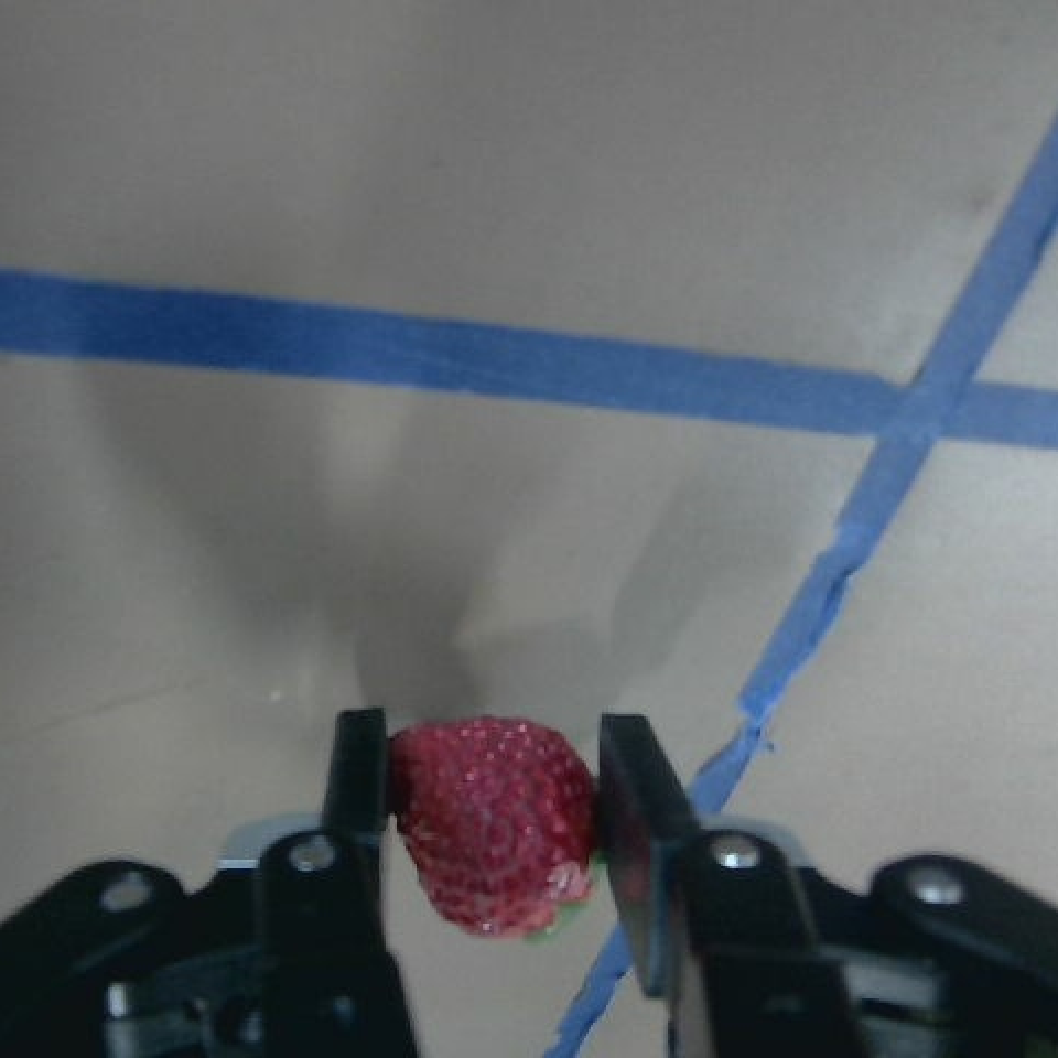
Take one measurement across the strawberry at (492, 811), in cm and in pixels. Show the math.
Real span ≈ 3.0 cm
Edges: (492, 717), (492, 935)
Span in the image = 935 - 717 = 218 px
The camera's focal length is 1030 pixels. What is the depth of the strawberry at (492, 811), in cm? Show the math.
Distance from the camera = focal length · real span / span in the image = 1030 · 3.0 / 218 = 14.2 cm
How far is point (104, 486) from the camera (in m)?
0.129
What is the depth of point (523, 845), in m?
0.137
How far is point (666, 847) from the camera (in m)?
0.116
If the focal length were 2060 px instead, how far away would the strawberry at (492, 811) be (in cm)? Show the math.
Distance from the camera = focal length · real span / span in the image = 2060 · 3.0 / 218 = 28.3 cm
